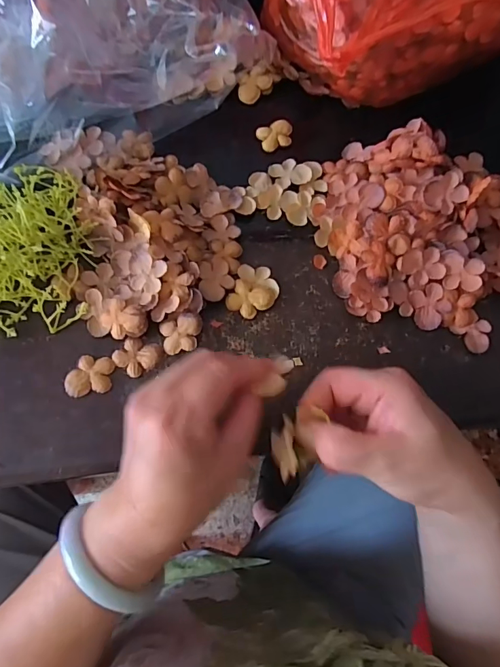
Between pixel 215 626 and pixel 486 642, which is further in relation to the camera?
pixel 215 626

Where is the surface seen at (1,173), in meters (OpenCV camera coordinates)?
(-0.218, -0.140, 0.377)

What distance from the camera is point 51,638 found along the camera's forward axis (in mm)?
231

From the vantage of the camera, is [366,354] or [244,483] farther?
[244,483]

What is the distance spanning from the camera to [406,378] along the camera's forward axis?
25.8 centimetres

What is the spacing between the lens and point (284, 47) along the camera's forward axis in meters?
0.43

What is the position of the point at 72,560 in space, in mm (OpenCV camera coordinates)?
(-99, 127, 241)

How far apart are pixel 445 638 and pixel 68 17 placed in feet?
1.88

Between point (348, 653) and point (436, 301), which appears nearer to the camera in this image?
point (348, 653)

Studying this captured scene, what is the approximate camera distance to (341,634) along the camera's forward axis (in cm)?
29.3

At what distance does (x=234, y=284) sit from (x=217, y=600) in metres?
0.26

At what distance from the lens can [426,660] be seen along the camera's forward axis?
248mm

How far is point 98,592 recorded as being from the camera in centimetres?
23.8

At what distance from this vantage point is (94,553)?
0.24 metres

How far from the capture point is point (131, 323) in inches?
13.26

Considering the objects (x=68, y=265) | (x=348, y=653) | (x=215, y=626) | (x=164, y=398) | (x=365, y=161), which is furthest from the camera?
(x=365, y=161)

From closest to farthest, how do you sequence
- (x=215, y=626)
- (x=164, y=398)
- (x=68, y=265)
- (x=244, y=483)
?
1. (x=164, y=398)
2. (x=215, y=626)
3. (x=68, y=265)
4. (x=244, y=483)

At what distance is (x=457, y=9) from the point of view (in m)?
0.36

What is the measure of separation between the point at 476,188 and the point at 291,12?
241mm

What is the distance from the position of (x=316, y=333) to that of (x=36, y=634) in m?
0.27

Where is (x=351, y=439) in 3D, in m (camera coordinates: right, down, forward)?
(0.058, 0.061, 0.248)

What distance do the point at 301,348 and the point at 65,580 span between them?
0.725 ft

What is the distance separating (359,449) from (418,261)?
18.8cm
